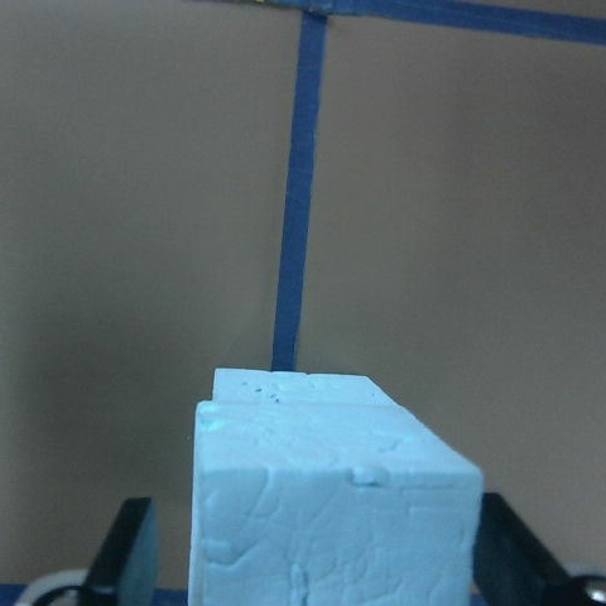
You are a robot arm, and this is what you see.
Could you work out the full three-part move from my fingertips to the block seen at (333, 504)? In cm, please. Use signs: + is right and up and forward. [0.4, 1.3, -2.1]
